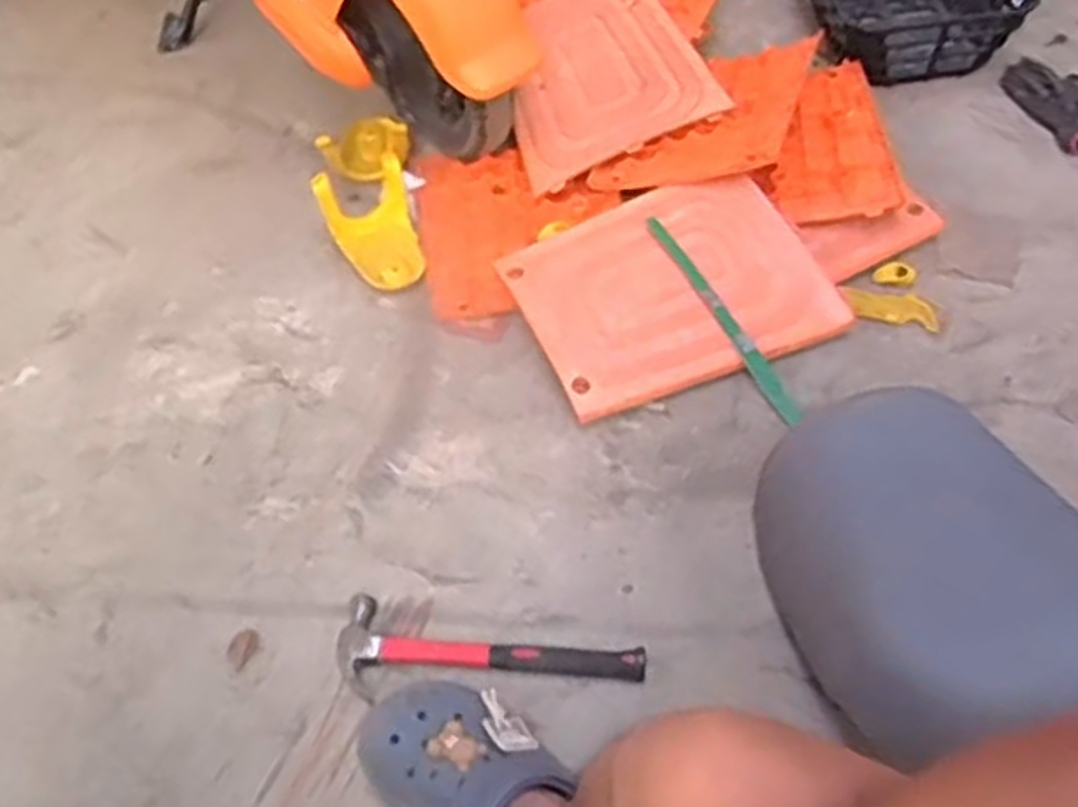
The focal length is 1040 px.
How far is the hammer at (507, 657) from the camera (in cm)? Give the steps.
Opposite edges: (348, 622), (644, 681)
True size parallel to the image plane ≈ 26.8 cm
Apparent size = √((644 − 348)² + (681 − 622)²) = 302 px
Distance = focal length × true size / apparent size = 1040 × 26.8 / 302 = 92.3 cm
